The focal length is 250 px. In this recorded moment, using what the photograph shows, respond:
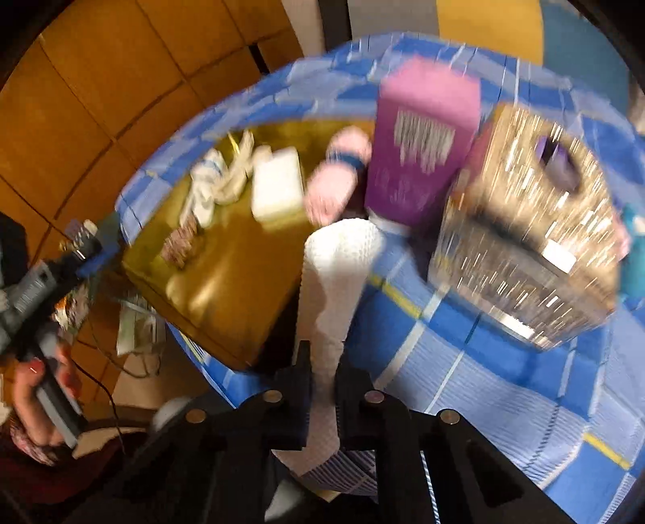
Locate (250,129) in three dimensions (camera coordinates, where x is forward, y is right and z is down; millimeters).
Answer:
(320, -109, -235)

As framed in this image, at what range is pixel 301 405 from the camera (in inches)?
2.96

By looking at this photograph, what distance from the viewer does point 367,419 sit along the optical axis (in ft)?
0.230

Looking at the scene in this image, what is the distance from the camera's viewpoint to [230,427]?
6.2 cm

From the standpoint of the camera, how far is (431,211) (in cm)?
16.6

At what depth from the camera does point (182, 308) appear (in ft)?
0.813

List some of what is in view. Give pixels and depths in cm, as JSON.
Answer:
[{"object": "white textured cloth", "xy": [343, 262], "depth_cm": 13.2}]

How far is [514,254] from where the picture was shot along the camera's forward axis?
9.1 centimetres

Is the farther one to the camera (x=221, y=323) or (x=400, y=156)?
(x=221, y=323)

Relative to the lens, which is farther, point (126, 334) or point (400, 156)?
point (126, 334)

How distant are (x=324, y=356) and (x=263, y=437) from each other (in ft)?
0.184

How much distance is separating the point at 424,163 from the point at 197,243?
0.274 metres

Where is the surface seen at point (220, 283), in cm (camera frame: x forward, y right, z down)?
(24.5, -10.5, 0.2)

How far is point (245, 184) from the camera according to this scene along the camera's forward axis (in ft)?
1.004

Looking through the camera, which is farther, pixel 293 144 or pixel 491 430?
pixel 293 144

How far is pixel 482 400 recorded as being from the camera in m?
0.126

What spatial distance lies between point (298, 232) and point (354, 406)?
19.3 centimetres

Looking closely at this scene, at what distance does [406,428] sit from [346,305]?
0.077 m
